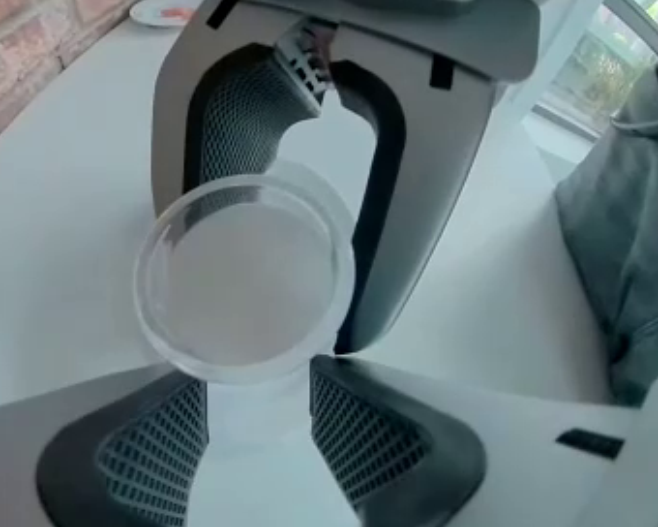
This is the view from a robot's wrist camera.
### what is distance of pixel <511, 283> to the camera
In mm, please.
233 mm

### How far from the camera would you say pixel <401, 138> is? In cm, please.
9.7 cm

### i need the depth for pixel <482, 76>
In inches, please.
3.4 in

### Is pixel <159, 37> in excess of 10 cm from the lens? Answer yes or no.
Yes

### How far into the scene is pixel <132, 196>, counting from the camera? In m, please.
0.174 m

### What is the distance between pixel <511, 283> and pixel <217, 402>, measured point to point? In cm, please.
23.1 cm

